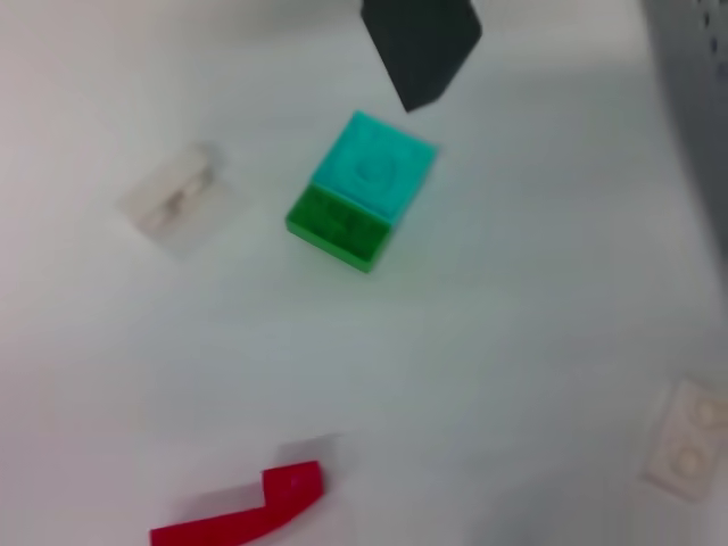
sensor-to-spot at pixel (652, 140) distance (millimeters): 250
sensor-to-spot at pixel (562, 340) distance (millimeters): 223
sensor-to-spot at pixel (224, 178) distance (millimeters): 245
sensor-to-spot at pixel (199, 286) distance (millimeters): 229
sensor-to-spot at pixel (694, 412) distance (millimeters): 211
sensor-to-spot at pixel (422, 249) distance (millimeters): 234
